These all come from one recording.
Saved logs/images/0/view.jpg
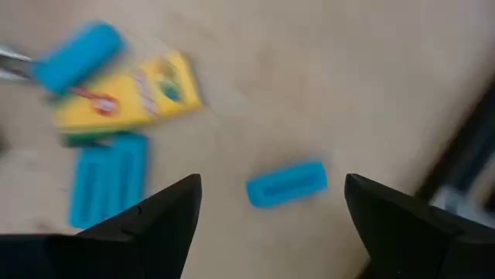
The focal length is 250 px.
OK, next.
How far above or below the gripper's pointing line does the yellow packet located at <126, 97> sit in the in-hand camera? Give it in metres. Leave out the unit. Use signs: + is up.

0.023

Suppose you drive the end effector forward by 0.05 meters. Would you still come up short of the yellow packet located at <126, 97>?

Yes

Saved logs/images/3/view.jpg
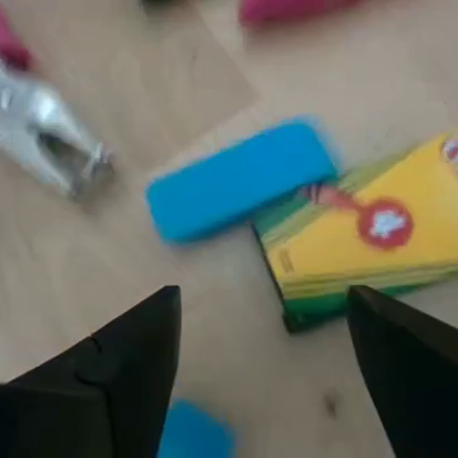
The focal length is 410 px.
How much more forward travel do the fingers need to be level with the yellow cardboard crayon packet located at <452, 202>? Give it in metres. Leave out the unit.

0.021

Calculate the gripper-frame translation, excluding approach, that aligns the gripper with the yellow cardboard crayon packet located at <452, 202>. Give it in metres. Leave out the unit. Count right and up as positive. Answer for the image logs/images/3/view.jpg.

(0.057, 0.021)

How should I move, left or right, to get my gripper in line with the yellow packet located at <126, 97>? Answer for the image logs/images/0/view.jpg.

left

